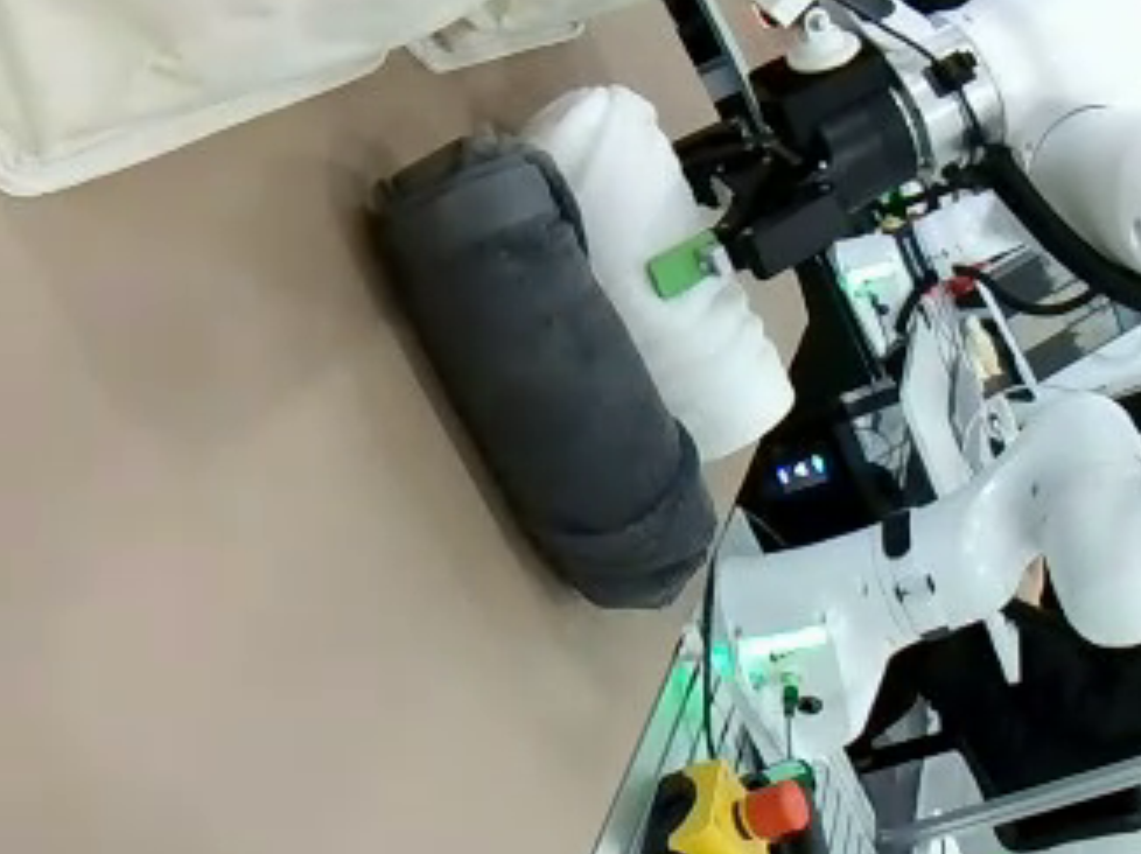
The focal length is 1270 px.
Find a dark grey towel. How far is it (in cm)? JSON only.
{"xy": [481, 236], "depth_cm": 47.5}
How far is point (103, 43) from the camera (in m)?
0.304
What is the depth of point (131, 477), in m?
0.346
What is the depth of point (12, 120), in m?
0.319
